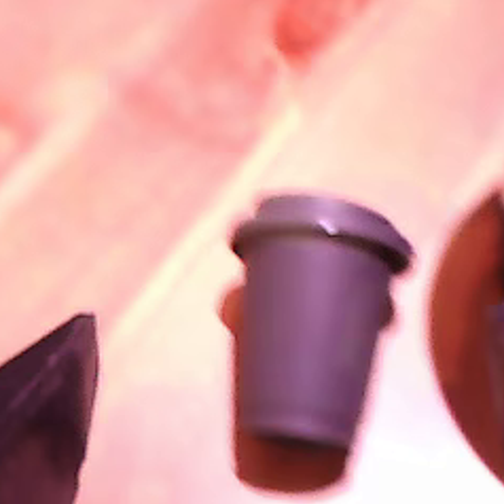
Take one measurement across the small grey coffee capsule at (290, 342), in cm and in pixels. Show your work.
True size ≈ 4.4 cm
Edges: (260, 437), (338, 199)
Size in pixels = sqrt((338 - 260)^2 + (437 - 199)^2) = 250 px
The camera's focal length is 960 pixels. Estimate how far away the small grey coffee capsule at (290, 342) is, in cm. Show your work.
Distance from the camera = focal length * true size / size in pixels = 960 * 4.4 / 250 = 16.9 cm
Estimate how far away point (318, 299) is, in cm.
17.4
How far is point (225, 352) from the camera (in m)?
0.196
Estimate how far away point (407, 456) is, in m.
0.181
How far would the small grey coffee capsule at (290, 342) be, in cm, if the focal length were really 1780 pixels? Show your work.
Distance from the camera = focal length * true size / size in pixels = 1780 * 4.4 / 250 = 31.3 cm
